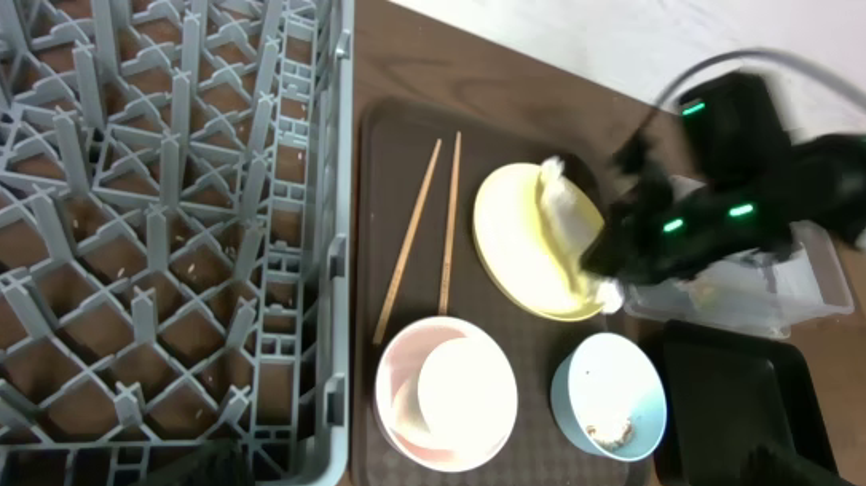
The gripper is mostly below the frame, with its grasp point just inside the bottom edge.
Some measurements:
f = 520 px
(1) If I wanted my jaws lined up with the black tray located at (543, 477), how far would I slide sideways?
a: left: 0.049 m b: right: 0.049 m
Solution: b
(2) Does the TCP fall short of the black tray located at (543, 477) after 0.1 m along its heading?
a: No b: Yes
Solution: b
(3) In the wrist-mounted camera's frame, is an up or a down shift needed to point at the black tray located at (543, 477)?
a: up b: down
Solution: b
